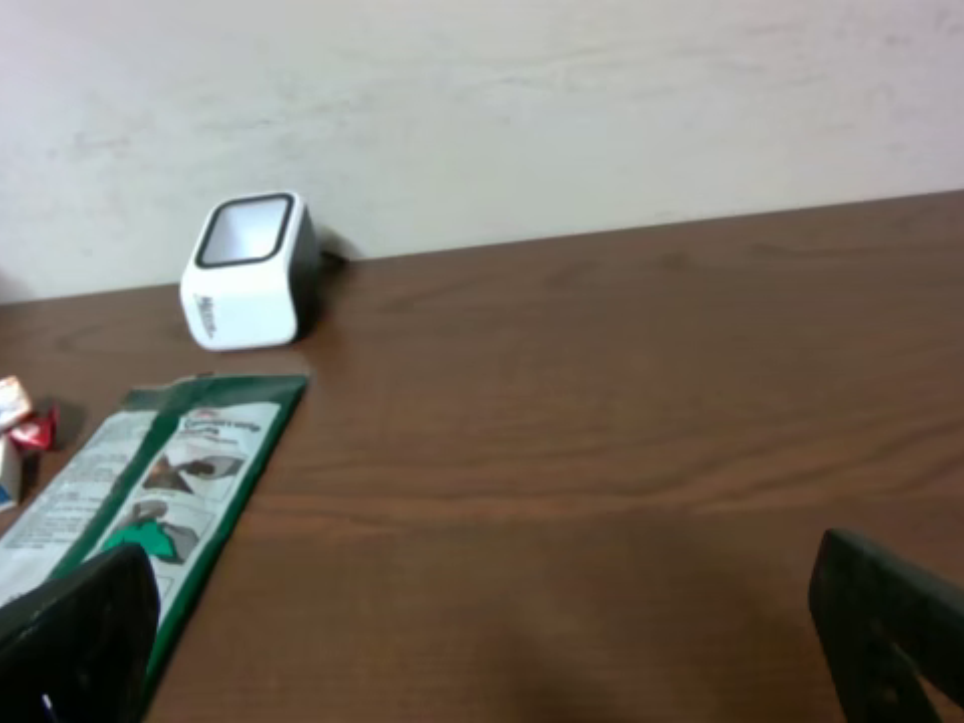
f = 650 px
* **the packet @ <153, 485> approach depth from the fingertips:** 0.23 m
* **the packet @ <153, 485> L/R of the gripper:** left
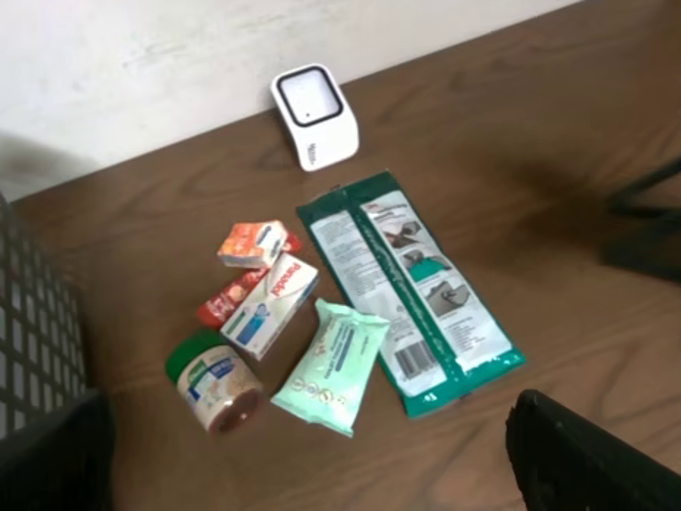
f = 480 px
* **the packet @ <321, 394> approach depth from the fingertips:** 0.29 m
* **the packet @ <321, 394> L/R of the gripper:** right
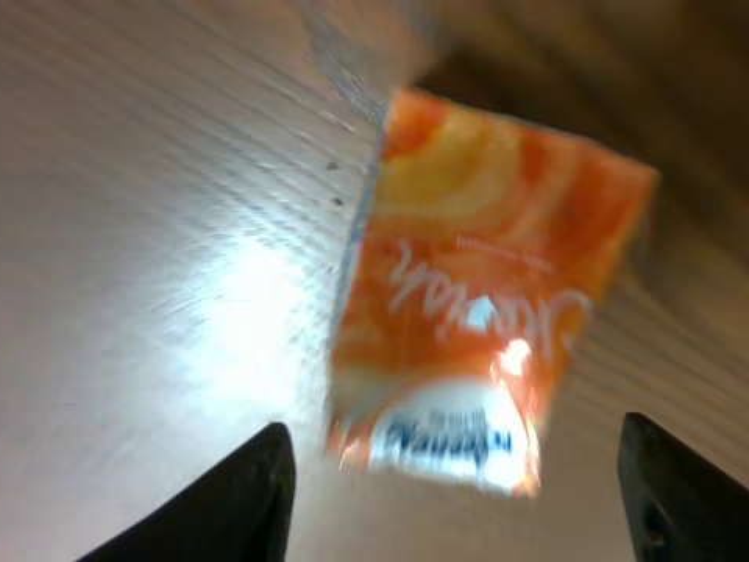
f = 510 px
* **the packet @ <493, 228> approach depth from the fingertips:** 0.02 m
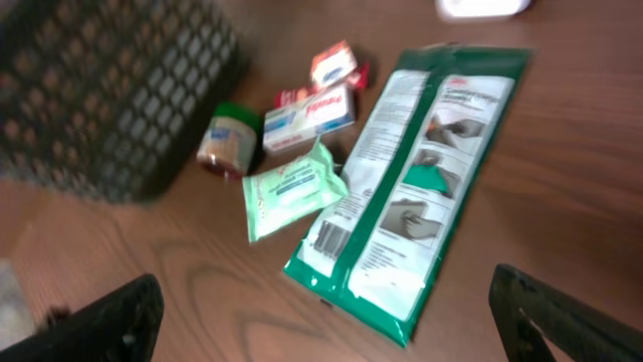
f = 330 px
* **the packet @ <372, 249> approach depth from the fingertips:** 0.17 m
